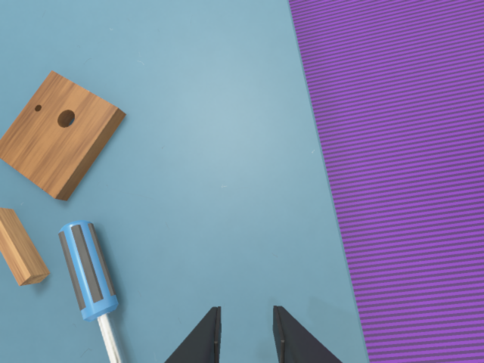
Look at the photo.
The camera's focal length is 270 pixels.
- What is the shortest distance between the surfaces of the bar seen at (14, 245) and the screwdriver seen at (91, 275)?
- 0.030 m
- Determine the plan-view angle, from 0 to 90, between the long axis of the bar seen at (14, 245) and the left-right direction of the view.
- 48°
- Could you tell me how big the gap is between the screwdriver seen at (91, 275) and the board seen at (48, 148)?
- 0.031 m
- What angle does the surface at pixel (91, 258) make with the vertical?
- 21°
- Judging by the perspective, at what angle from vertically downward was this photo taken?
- 16°
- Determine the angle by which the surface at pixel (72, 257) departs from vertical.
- 82°
